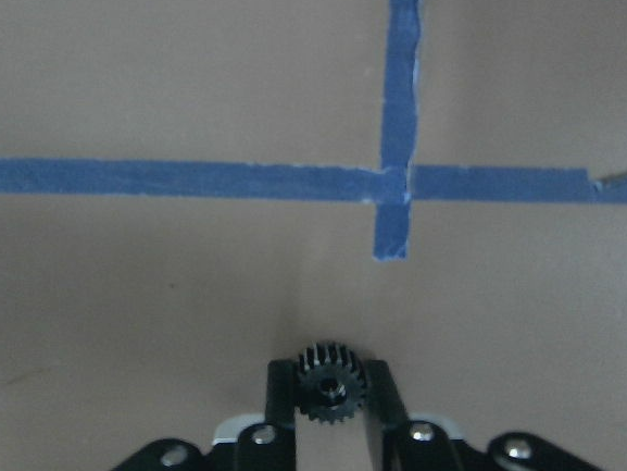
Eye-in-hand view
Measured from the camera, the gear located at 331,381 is 5.7 inches away.
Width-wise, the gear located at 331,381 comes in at 0.8 inches.
